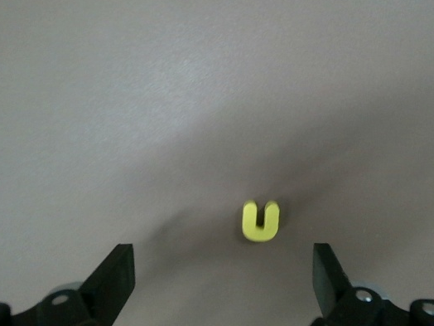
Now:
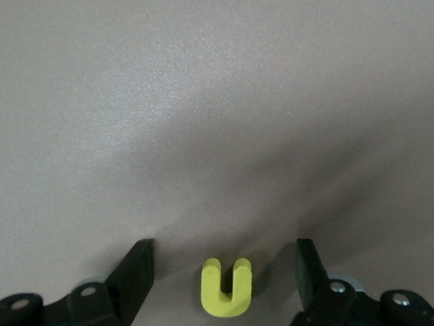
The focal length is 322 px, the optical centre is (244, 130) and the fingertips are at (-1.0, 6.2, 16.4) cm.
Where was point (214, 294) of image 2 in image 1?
[252, 224]
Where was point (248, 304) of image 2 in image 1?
[275, 231]
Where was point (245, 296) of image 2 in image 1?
[273, 226]
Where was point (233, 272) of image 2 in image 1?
[265, 210]
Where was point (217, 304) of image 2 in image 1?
[254, 231]
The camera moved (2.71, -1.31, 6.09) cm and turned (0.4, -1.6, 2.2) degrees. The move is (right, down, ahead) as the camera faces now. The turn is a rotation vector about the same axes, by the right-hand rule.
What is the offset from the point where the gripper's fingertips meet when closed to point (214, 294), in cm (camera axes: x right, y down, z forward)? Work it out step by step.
Match in image 1: (252, 224)
Lens distortion: small
With the camera's turn undone = (252, 224) rotated by (-0.4, 1.6, -2.2) degrees = (265, 226)
Disparity in y = 226 - 294 = -68 px
Pixels from centre = 226 - 130 = 96 px
Depth = (focal length * move down - pixels from centre * move ahead) / disparity = (322 * (-1.31) - 96 * 6.09) / (-68) = (-421.82 - 584.64) / (-68) = -1006.46 / (-68) = 14.8 cm
Right of the camera = (x - centre x) * depth / focal length = (214 - 244) * 14.8 / 322 = -1.4 cm
Down from the camera = (y - centre y) * depth / focal length = (294 - 130) * 14.8 / 322 = 7.5 cm
Offset = (right, down, depth) - fingertips = (-1.4, 7.5, 14.8) - (-1.0, 6.2, 16.4) = (-0.4, 1.3, -1.6) cm
Is that point where the fingertips would close? maybe
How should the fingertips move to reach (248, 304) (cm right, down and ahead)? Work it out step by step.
Match in image 1: (275, 231)
Lens distortion: small
With the camera's turn undone = (275, 231) rotated by (-0.4, 1.6, -2.2) degrees = (288, 232)
Disparity in y = 232 - 304 = -72 px
Pixels from centre = 232 - 130 = 102 px
Depth = (focal length * move down - pixels from centre * move ahead) / disparity = (322 * (-1.31) - 102 * 6.09) / (-72) = (-421.82 - 621.18) / (-72) = -1043 / (-72) = 14.5 cm
Right of the camera = (x - centre x) * depth / focal length = (248 - 244) * 14.5 / 322 = 0.2 cm
Down from the camera = (y - centre y) * depth / focal length = (304 - 130) * 14.5 / 322 = 7.8 cm
Offset = (right, down, depth) - fingertips = (0.2, 7.8, 14.5) - (-1.0, 6.2, 16.4) = (1.2, 1.6, -1.9) cm
Is that point where the fingertips would close? maybe
